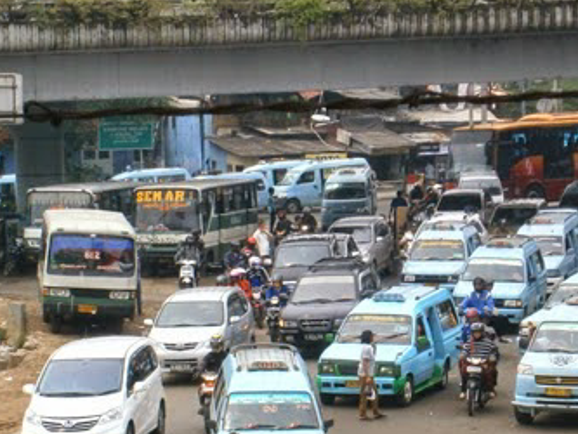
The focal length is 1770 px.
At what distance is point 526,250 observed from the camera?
3771 cm

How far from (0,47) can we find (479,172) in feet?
68.1

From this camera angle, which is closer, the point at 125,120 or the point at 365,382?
the point at 365,382

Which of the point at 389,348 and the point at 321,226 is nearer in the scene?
the point at 389,348

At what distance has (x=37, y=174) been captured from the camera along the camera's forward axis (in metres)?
59.5

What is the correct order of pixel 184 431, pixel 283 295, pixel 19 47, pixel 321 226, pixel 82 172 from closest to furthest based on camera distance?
pixel 184 431
pixel 283 295
pixel 19 47
pixel 321 226
pixel 82 172

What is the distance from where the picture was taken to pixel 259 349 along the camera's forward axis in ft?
79.5

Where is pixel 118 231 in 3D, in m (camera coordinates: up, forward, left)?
(-0.33, 39.08, 3.72)

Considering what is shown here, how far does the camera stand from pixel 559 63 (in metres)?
49.0

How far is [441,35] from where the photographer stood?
1877 inches

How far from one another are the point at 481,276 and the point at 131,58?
48.8 ft

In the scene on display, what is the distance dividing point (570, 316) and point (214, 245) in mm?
22862

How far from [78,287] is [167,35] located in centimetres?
1046

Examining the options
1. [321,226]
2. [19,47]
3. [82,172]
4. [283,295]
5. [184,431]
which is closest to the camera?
[184,431]

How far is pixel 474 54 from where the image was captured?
4872cm

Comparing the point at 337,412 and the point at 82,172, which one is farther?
the point at 82,172

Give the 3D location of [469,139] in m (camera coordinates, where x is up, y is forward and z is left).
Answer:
(2.77, 63.36, -6.46)

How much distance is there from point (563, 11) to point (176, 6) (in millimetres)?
10391

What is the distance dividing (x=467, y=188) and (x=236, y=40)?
14004 mm

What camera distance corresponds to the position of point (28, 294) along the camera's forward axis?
4555cm

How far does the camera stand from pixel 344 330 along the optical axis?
29343mm

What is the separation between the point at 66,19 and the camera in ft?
152

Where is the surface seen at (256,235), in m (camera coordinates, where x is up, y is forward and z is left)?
(-0.47, 46.21, 0.86)
